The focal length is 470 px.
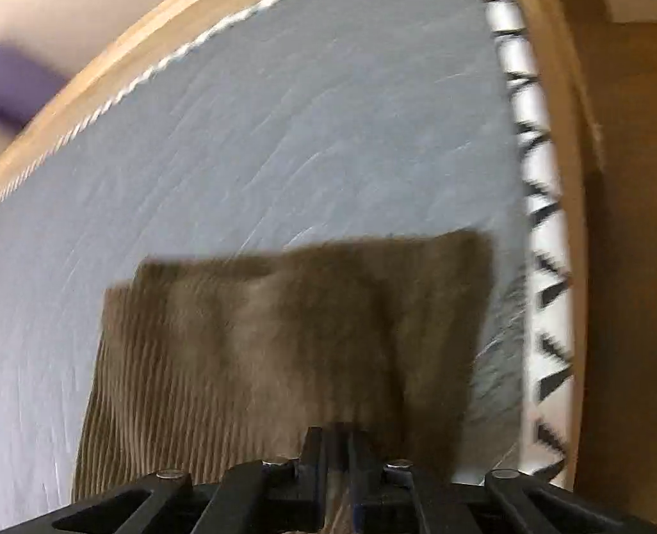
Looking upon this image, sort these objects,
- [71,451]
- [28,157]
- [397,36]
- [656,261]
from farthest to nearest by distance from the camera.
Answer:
[28,157], [656,261], [71,451], [397,36]

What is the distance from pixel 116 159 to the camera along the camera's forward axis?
0.444 metres

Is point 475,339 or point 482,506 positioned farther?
point 475,339

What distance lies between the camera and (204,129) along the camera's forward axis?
35.0cm

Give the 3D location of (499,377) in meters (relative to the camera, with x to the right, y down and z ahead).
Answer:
(0.058, 0.036, 0.154)

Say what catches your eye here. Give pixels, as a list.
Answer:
- pants [292,347]

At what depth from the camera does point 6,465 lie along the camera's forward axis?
1.339 ft

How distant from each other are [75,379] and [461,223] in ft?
1.054

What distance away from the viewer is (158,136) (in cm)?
40.0

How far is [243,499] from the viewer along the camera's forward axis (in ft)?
0.255

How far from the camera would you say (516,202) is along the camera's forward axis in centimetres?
18.1

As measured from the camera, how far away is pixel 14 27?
90.4cm

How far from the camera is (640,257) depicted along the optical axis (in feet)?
1.806

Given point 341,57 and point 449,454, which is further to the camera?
point 341,57

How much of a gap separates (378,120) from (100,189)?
1.061ft

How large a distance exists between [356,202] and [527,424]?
133 mm

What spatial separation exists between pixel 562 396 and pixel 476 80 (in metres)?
0.155

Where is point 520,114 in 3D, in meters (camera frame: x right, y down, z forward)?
(0.084, -0.070, 0.196)
